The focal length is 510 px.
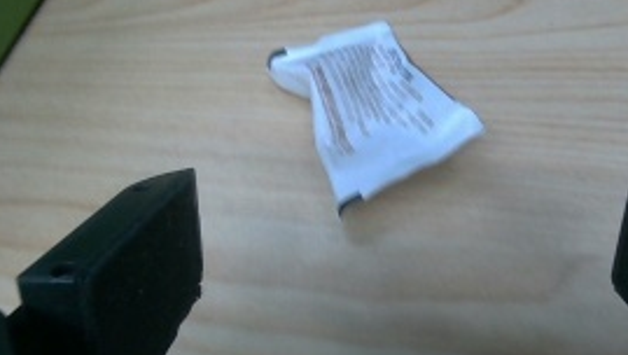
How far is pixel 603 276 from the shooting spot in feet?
0.405

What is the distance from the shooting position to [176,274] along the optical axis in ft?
0.282

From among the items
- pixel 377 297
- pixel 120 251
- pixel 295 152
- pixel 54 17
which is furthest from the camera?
pixel 54 17

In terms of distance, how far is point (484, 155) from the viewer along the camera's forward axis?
0.146 metres

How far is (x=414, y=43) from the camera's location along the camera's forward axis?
0.172 meters

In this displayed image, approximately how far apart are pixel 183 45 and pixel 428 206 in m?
0.111

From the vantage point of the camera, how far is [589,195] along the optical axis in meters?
0.134

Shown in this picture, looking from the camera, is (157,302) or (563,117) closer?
(157,302)

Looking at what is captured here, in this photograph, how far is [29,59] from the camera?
20.5 cm

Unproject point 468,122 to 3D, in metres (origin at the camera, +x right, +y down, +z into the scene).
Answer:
(0.045, -0.016, 0.144)

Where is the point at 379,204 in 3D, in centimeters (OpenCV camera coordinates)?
(1.9, 0.8, 14.5)

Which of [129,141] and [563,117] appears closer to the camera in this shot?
[563,117]

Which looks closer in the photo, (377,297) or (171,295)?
(171,295)

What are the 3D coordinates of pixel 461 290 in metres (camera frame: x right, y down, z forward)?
(0.038, 0.029, 0.129)

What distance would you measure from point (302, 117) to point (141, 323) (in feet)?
0.331

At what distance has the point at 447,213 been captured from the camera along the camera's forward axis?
0.140 m

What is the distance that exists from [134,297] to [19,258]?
0.349 ft

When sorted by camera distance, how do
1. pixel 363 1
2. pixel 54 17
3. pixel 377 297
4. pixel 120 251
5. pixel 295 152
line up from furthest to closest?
pixel 54 17, pixel 363 1, pixel 295 152, pixel 377 297, pixel 120 251

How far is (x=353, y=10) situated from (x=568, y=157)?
0.093 metres

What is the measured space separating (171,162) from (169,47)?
5.2 centimetres

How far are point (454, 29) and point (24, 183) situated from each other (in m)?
0.152

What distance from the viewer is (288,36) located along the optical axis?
0.607 feet

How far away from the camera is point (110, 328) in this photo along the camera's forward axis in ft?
0.224
